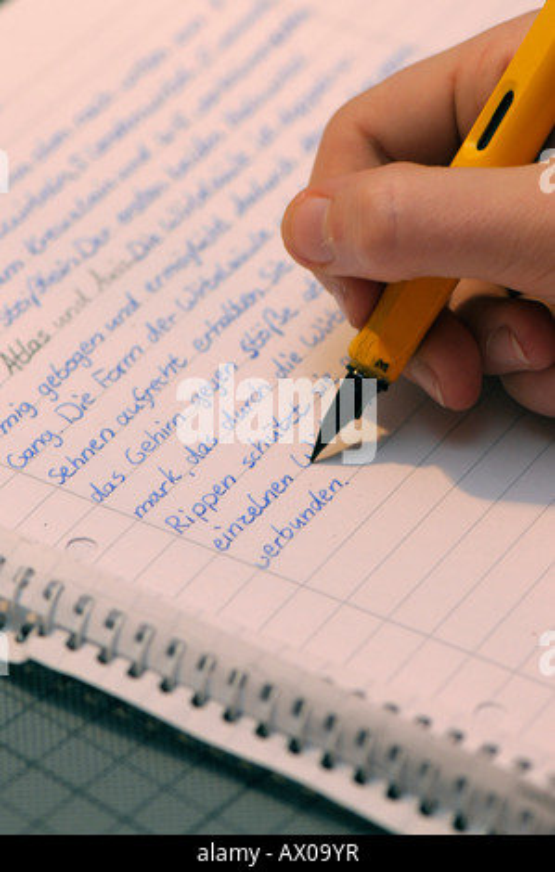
(1) I'm about to grab the pen nib near (344, 416). How wide is it? Reply in plain English.
Solution: Something like 0.7 cm.
